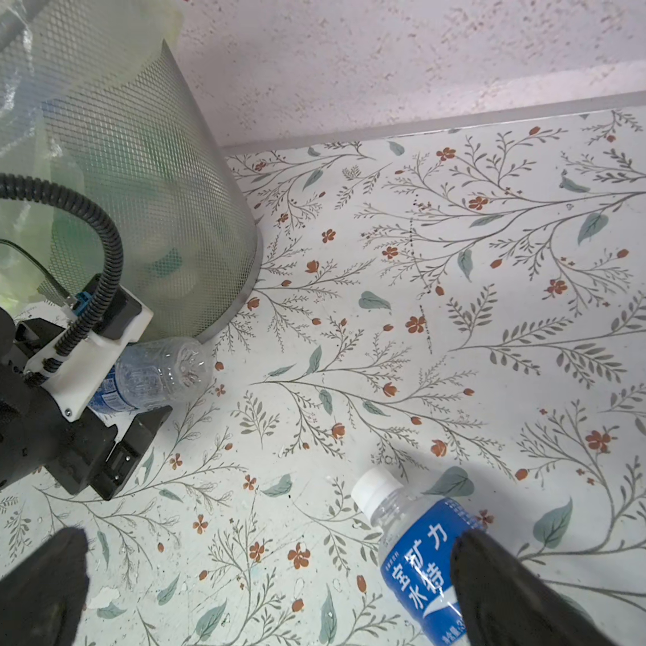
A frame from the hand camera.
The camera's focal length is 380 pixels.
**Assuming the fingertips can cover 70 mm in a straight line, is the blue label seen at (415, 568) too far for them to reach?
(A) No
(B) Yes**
(B) Yes

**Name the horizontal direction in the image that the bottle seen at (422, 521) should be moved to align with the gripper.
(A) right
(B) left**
(B) left

